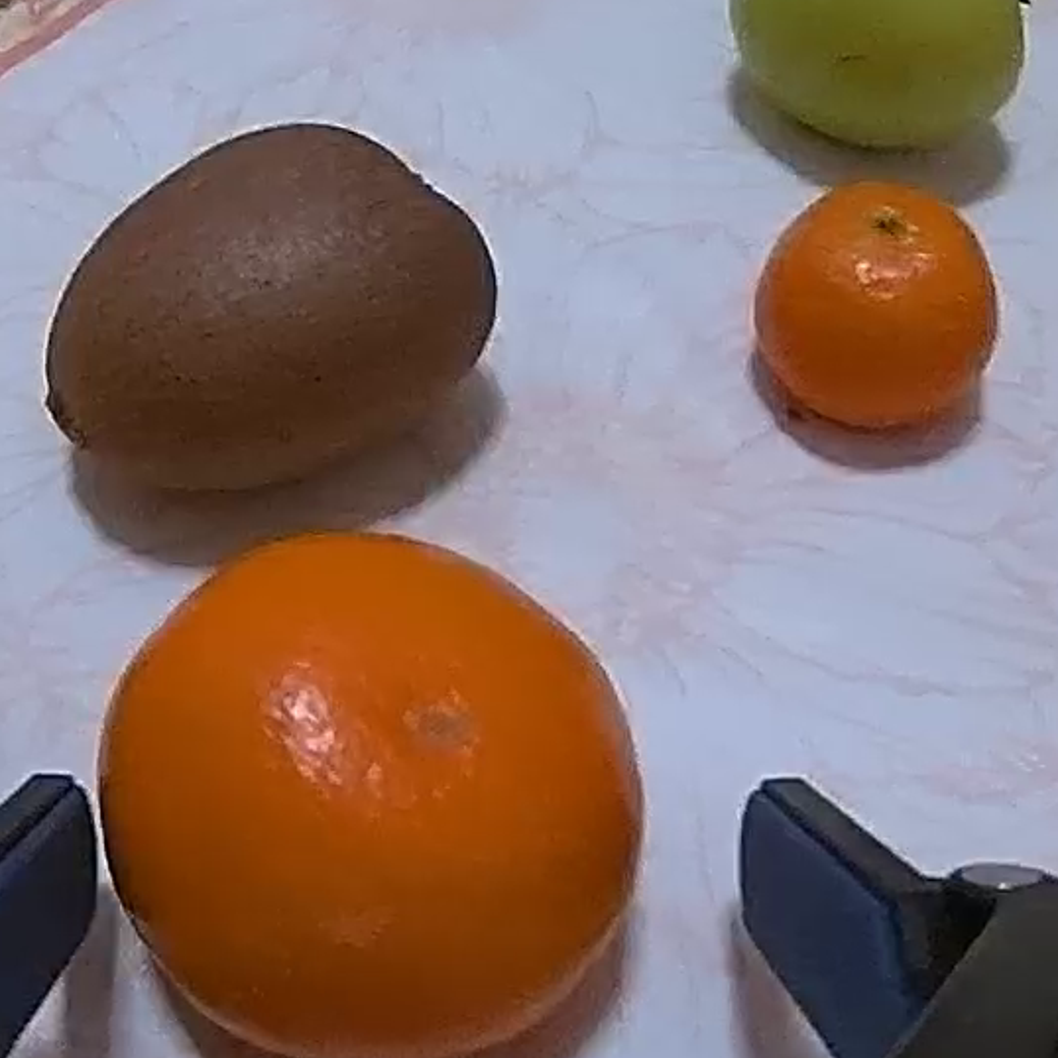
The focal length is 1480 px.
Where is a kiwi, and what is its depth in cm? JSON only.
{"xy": [293, 297], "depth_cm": 18.9}
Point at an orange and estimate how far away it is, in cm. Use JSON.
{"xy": [370, 777], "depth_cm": 13.7}
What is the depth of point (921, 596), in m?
0.20
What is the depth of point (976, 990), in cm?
7.9
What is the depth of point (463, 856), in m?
0.14
